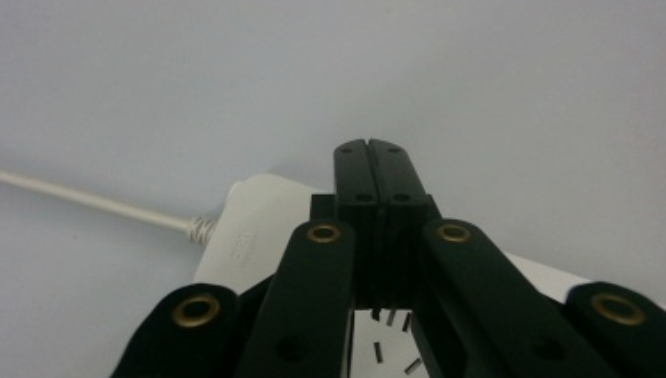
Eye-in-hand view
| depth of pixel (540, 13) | 225 mm. |
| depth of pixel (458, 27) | 227 mm. |
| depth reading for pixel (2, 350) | 191 mm. |
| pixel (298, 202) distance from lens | 170 mm. |
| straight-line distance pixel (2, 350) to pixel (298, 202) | 166 mm. |
